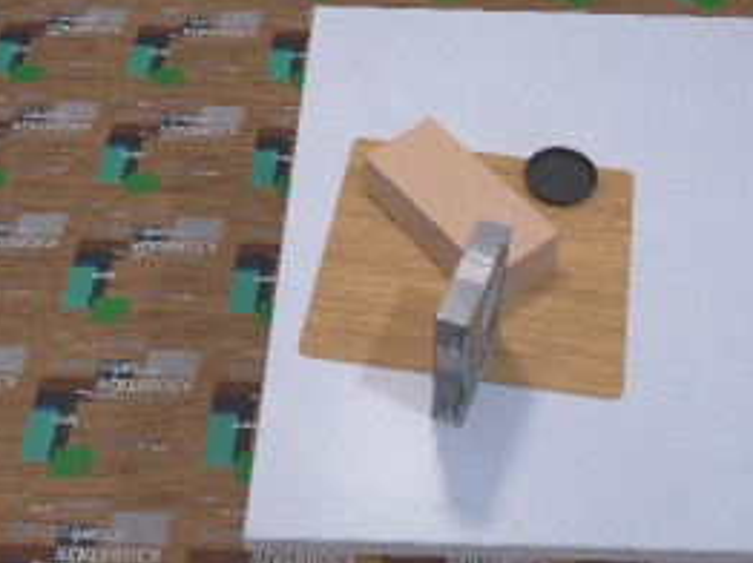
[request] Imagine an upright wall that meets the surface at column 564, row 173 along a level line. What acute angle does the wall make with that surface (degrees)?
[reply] 89
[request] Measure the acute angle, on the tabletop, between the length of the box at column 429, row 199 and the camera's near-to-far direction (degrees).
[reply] 36
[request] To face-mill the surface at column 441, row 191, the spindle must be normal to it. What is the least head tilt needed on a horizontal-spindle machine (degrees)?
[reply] 90
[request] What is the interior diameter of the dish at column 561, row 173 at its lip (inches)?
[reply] 3
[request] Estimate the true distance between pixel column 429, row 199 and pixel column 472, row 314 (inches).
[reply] 9
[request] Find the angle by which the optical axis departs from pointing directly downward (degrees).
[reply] 36
